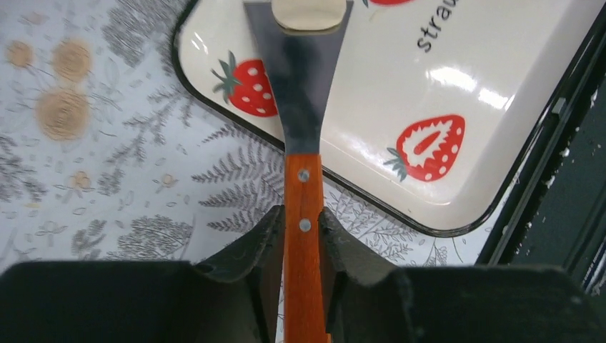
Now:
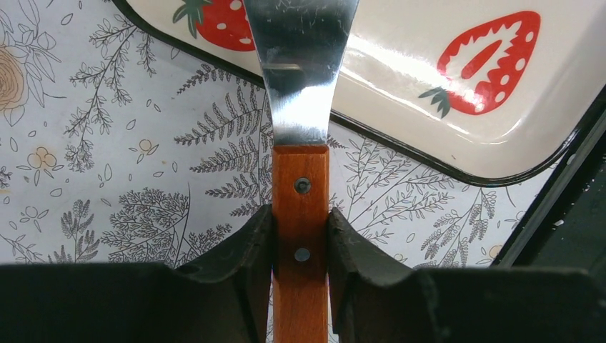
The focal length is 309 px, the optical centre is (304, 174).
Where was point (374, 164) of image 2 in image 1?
[348, 214]
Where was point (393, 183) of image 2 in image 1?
[363, 231]
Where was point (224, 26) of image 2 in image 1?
[248, 99]
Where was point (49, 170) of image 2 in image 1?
[80, 191]
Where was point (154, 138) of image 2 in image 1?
[175, 174]
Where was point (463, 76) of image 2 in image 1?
[415, 152]
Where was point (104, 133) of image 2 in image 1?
[137, 166]
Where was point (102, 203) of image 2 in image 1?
[115, 225]
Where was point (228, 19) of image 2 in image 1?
[251, 96]
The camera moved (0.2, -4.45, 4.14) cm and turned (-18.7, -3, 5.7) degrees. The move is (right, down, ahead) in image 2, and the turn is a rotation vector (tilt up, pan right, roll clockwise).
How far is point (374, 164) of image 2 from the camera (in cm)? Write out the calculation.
Same point in image 1: (348, 214)
Lens distortion: small
Without the rotation = (348, 214) rotated by (18.7, 3, -5.7) degrees = (364, 107)
Disparity in y = 107 - 164 = -57 px
Pixels from centre = 107 - 174 = -67 px
Depth = (focal length * move down - pixels from centre * move ahead) / disparity = (309 * (-4.45) - (-67) * 4.14) / (-57) = (-1375.05 - (-277.38)) / (-57) = -1097.67 / (-57) = 19.3 cm
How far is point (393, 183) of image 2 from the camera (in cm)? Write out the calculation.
Same point in image 1: (363, 231)
Lens distortion: small
Without the rotation = (363, 231) rotated by (18.7, 3, -5.7) degrees = (380, 122)
Disparity in y = 122 - 183 = -61 px
Pixels from centre = 122 - 174 = -52 px
Depth = (focal length * move down - pixels from centre * move ahead) / disparity = (309 * (-4.45) - (-52) * 4.14) / (-61) = (-1375.05 - (-215.28)) / (-61) = -1159.77 / (-61) = 19.0 cm
